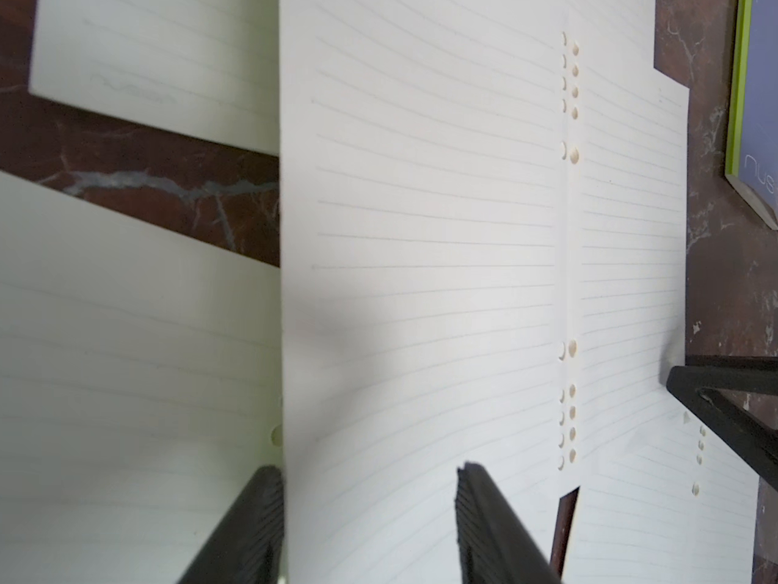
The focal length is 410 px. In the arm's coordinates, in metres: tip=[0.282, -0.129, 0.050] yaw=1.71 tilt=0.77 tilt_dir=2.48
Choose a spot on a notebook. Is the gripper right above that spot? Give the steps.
Notebook: at (33, 353)
Spot straight below the gripper: (315, 445)
Gap right in the image ≈ -0.064 m
Gap up in the image ≈ 0.030 m
Image right, in the arm's axes = (cos(yaw), sin(yaw)) = (cos(1.71), sin(1.71)) = (-0.139, 0.990)
Image up, in the arm's axes = (-sin(yaw), cos(yaw)) = (-0.990, -0.139)
Move = gap right * image right + gap up * image up = -0.064 * (-0.139, 0.990) + 0.030 * (-0.990, -0.139) = (-0.021, -0.068) m
New position = tip + move = (0.282, -0.129) + (-0.021, -0.068) = (0.261, -0.197) m
Length of the move = sqrt((-0.021)^2 + (-0.068)^2) = 0.071 m
Lined up (within 0.02 m)? 0.071 >= 0.02, so no
